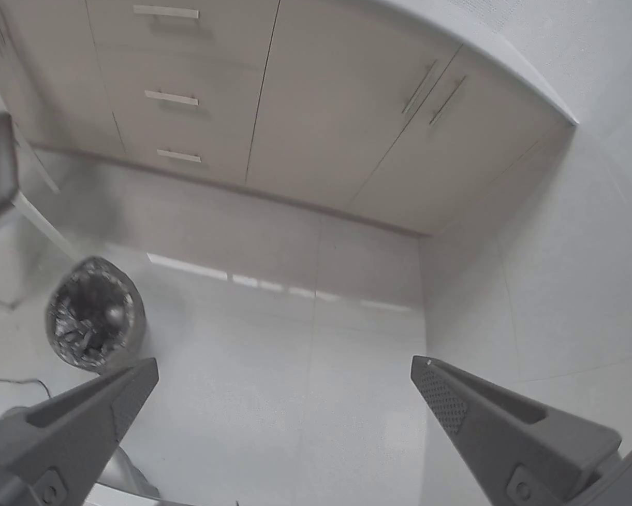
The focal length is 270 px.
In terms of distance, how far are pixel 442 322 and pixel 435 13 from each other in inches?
37.86

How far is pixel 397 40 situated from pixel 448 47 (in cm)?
10.7

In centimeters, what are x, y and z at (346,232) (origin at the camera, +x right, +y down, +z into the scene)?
(12.9, -8.3, 111.8)

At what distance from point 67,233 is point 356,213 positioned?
1093 millimetres

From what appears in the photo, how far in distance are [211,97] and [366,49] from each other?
0.391 meters

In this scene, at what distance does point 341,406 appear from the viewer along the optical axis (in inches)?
32.96

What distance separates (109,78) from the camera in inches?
19.31

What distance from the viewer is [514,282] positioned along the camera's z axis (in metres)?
0.710

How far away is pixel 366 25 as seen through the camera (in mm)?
409

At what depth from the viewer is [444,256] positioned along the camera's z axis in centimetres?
103.1

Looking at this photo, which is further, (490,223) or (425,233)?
(425,233)

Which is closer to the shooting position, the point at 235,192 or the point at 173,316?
the point at 173,316

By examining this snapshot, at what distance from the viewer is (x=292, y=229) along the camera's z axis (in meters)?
1.040

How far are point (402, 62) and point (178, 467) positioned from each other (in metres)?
1.184

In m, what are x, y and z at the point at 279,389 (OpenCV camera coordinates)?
(-0.104, 0.431, 0.795)

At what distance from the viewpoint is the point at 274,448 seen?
0.718 m

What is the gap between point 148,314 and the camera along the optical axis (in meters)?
0.737

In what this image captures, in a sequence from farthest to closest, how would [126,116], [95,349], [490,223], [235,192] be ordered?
[235,192] → [490,223] → [126,116] → [95,349]

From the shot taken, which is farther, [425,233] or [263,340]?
[425,233]

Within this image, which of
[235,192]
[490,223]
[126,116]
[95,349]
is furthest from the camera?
[235,192]

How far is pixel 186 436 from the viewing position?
0.645 meters

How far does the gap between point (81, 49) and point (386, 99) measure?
789mm

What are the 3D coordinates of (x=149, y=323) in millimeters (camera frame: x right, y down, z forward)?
(-514, 232, 729)
